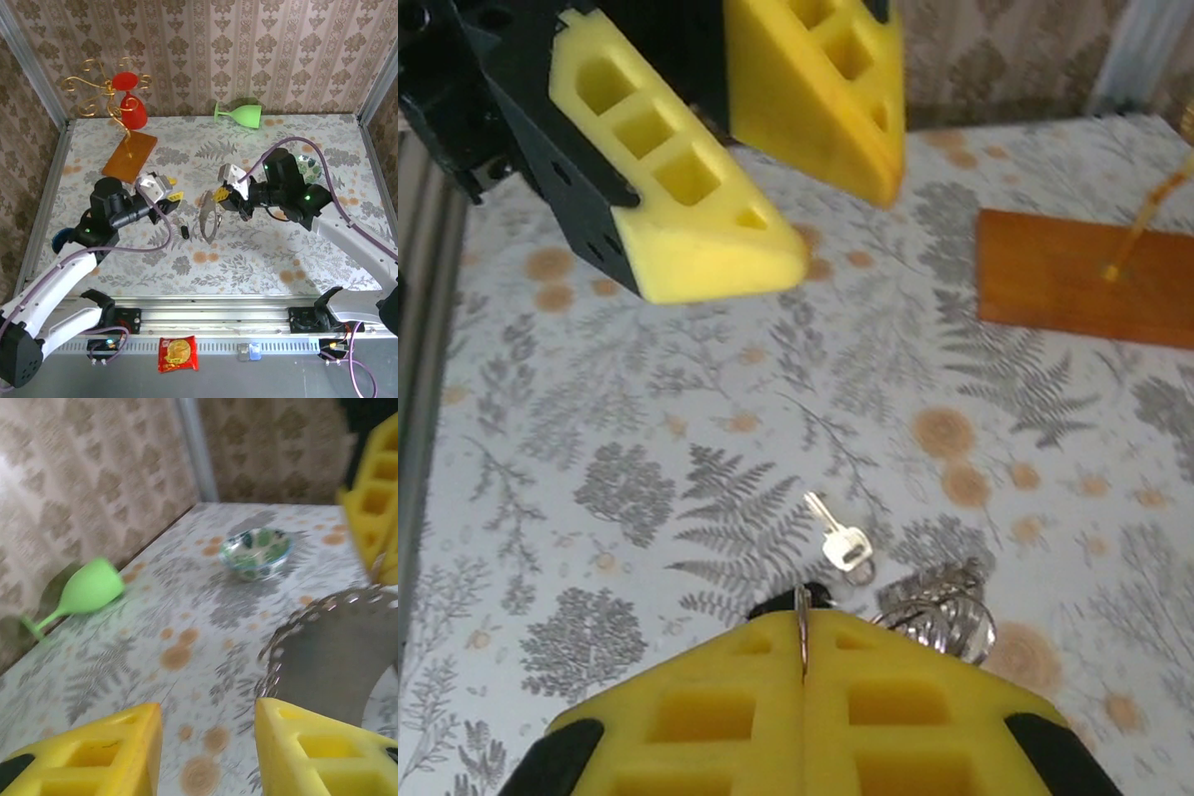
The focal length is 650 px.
Next, the distance between the desk near x=673, y=432 and the spot at x=556, y=323.

About 0.14 meters, straight-line.

How far is it from the spot at x=1092, y=413 over to the spot at x=818, y=196?

Estimated: 0.30 meters.

Depth estimate for the desk near x=673, y=432, please.

That's 0.42 meters.

